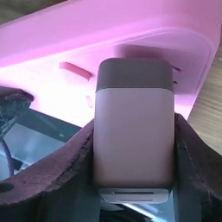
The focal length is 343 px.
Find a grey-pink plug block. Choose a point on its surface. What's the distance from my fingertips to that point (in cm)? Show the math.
Where the fingertips would meet: pixel (138, 120), depth: about 14.9 cm
Grey-pink plug block: pixel (133, 127), depth: about 11.0 cm
Ahead = object depth - fingertip depth = 11.0 - 14.9 = -3.9 cm
Right of the fingertips: about 0.0 cm
Down from the fingertips: about -0.3 cm
Distance = sqrt(ahead^2 + right^2 + down^2) = sqrt((-3.9)^2 + 0.0^2 + (-0.3)^2) = 3.9 cm
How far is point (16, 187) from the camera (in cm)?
7.4
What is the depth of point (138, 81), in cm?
11.6
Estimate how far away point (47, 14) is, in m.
0.16
